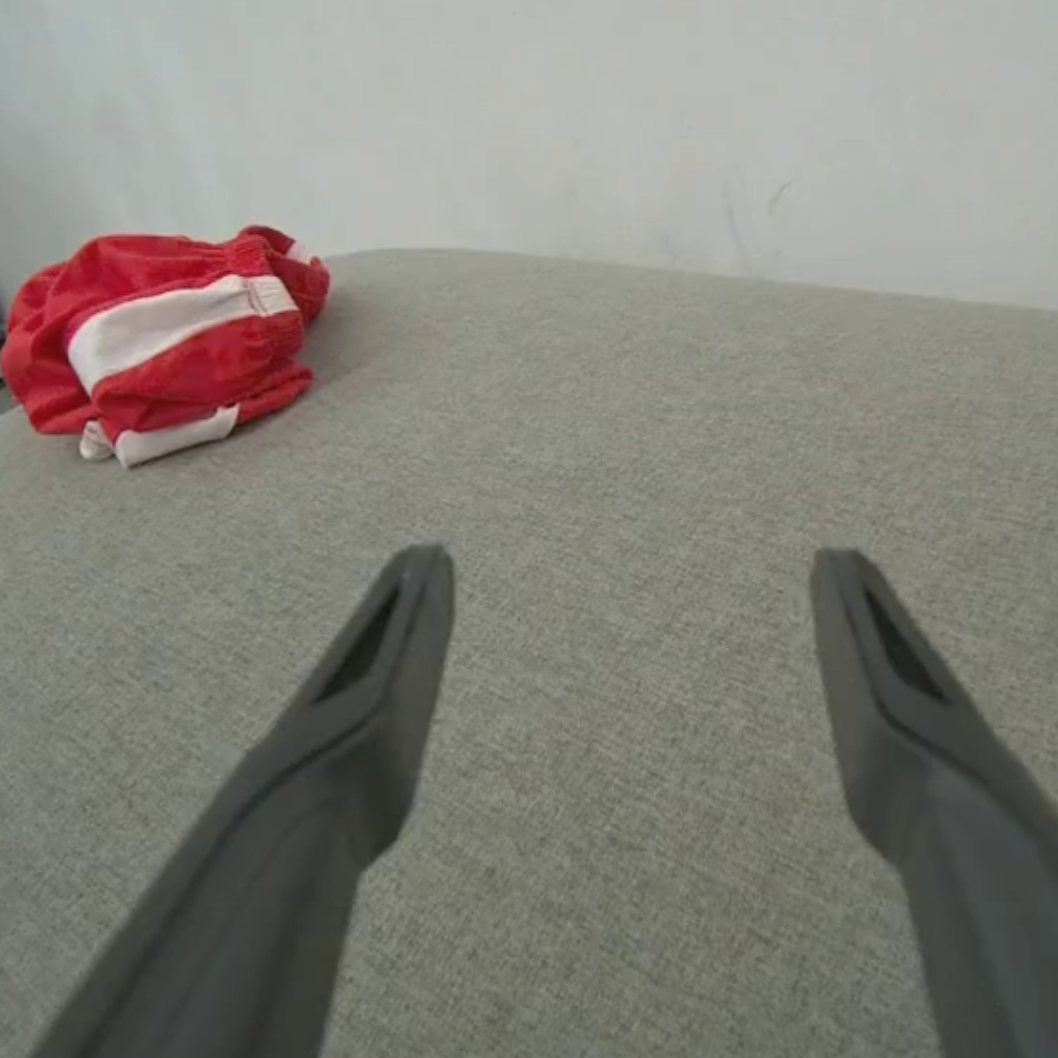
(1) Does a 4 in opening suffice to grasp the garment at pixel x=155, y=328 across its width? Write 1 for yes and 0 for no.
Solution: 0
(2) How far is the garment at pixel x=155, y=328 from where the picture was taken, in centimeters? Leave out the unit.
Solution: 38.6
